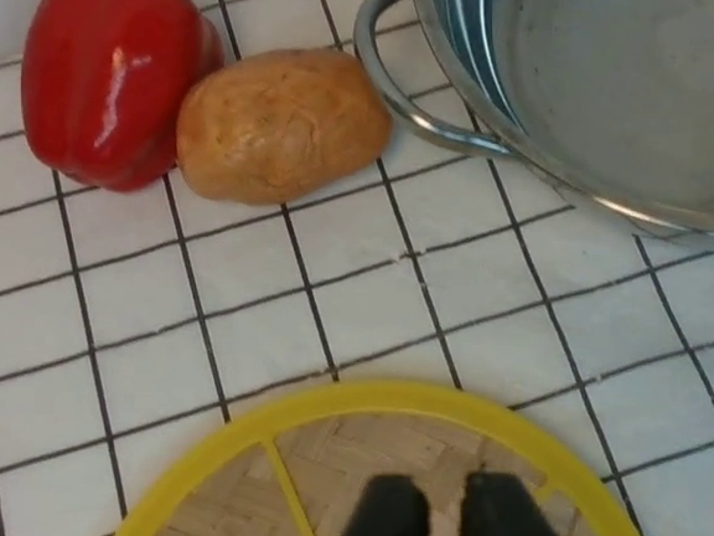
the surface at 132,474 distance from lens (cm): 45.8
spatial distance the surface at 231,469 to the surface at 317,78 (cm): 16.3
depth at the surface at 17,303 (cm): 49.7
